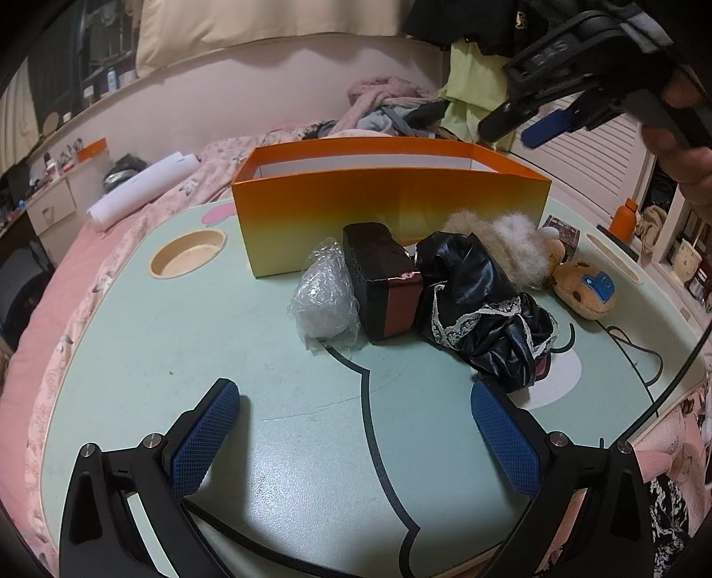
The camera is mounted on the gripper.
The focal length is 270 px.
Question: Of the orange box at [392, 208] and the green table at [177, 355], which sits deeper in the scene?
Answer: orange box

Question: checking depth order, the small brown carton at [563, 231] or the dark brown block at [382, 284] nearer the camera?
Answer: dark brown block

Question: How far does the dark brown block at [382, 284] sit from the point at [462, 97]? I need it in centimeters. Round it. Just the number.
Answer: 117

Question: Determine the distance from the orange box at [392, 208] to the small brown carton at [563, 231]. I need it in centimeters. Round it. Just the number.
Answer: 18

